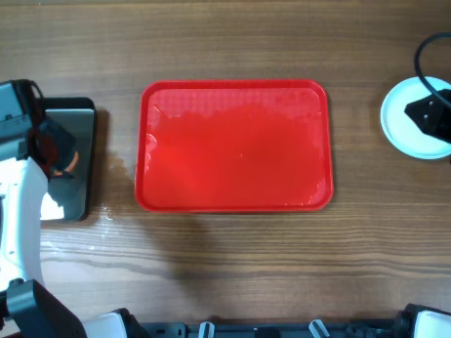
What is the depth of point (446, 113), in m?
0.623
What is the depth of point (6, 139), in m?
0.552
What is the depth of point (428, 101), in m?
0.675
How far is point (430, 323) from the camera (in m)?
0.641
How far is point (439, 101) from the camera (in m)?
0.622
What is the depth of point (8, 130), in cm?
59.4
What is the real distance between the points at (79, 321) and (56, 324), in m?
0.061
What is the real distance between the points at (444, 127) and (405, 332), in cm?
32.8
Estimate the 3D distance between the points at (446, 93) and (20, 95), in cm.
58.5
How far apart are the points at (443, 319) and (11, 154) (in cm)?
60.0
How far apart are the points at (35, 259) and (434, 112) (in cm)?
55.7
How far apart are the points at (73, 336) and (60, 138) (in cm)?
37.7
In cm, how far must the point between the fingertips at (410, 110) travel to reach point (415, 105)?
2.3
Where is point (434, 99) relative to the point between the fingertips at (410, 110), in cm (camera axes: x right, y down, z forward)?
1.2, -0.8, -6.7
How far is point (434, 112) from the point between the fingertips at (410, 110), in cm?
7.7
